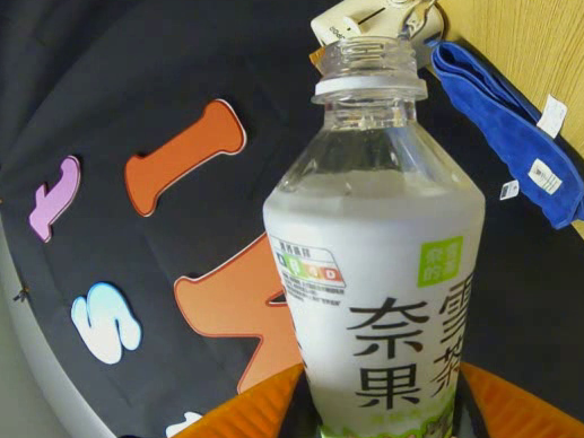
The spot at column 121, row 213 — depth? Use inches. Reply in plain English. Roughly 29.0 inches.
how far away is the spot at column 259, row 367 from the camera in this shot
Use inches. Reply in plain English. The spot at column 259, row 367 sits about 22.6 inches away.
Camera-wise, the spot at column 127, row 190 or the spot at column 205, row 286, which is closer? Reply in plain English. That would be the spot at column 205, row 286.
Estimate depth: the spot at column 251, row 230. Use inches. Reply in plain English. It's 24.5 inches away.
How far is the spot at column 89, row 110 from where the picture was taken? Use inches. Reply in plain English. Its depth is about 25.2 inches.
